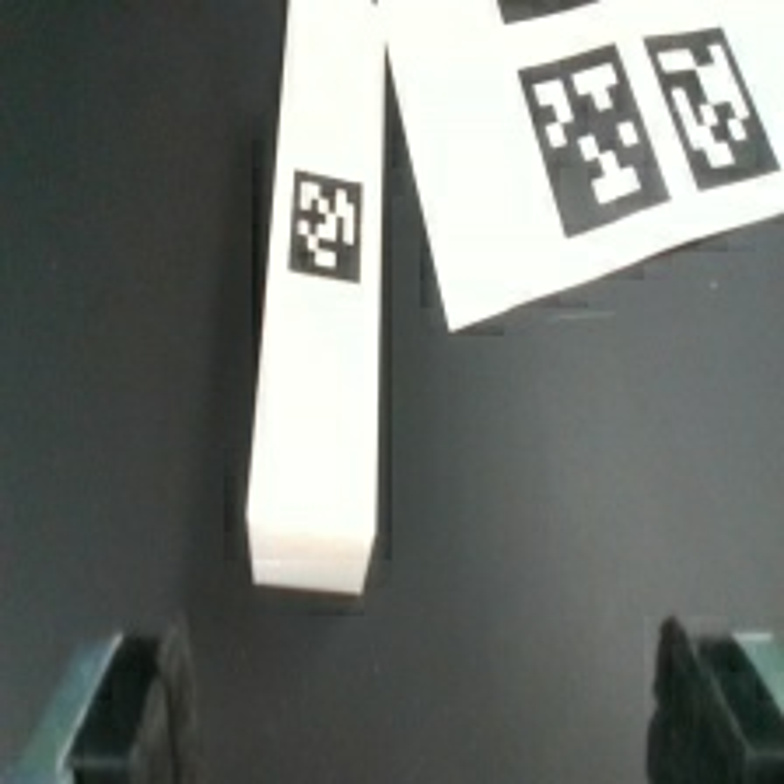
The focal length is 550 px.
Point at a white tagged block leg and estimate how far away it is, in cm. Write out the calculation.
Location: (313, 460)
Endpoints: (268, 295), (380, 297)
Size in pixels = sqrt((380 - 268)^2 + (297 - 295)^2) = 112 px
Physical size: about 3.0 cm
Depth = focal length * physical size / size in pixels = 550 * 3.0 / 112 = 14.7 cm
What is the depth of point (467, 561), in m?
0.17
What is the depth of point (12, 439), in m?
0.16
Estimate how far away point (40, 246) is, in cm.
17.4
